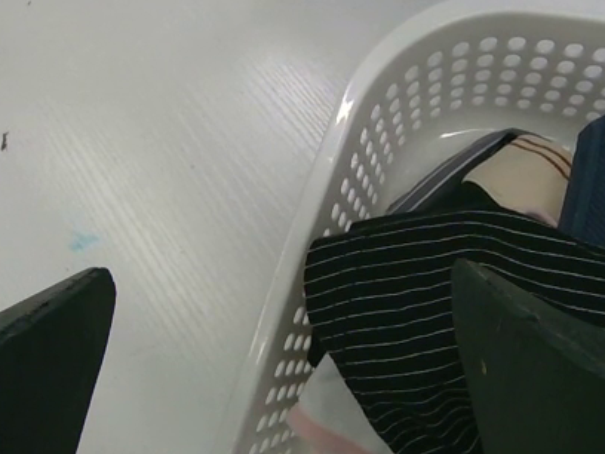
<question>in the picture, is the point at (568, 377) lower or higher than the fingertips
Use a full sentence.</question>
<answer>In the picture, the point at (568, 377) appears lower than the fingertips.</answer>
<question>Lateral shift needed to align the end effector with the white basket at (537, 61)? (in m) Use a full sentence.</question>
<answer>The left/right displacement of the white basket at (537, 61) relative to the tool tip is 0.111 metres right.</answer>
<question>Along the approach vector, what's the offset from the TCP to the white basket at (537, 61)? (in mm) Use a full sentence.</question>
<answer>The forward offset of the white basket at (537, 61) from the gripper's fingertips along the approach axis is 132 millimetres.</answer>
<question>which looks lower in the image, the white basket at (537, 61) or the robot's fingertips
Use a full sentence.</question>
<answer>The robot's fingertips are lower in the image.</answer>
